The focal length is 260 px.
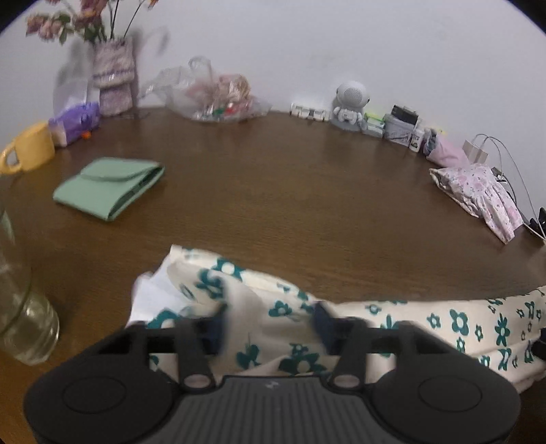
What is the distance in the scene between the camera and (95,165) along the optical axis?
0.936 feet

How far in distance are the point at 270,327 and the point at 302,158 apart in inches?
12.80

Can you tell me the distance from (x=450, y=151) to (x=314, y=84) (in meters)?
0.386

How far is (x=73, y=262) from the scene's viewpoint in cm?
19.2

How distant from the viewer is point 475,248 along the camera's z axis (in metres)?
0.286

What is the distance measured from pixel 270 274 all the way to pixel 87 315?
0.160 m

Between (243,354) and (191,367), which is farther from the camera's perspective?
(243,354)

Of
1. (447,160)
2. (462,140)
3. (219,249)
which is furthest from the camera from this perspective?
(462,140)

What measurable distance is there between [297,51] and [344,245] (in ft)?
1.826

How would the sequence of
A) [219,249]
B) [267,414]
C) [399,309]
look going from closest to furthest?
[267,414] < [399,309] < [219,249]

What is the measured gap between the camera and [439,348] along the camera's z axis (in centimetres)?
7.0

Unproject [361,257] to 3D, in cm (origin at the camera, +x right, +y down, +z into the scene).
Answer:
(8.8, 1.0, 24.3)

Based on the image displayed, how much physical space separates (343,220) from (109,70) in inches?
27.42

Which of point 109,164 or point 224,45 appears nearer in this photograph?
point 109,164

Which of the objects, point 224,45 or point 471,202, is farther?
point 224,45

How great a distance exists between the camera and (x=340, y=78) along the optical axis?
1.770 feet

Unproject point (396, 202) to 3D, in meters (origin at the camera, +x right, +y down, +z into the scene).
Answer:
(0.178, -0.065, 0.334)

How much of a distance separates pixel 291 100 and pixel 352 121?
17.2cm

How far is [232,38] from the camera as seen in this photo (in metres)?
0.489

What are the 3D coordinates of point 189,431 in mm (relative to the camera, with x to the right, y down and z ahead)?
(-17, 38, 40)

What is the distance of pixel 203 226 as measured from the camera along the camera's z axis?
248 millimetres

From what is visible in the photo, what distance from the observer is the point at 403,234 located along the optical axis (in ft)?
0.925

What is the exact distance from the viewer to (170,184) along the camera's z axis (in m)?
0.297
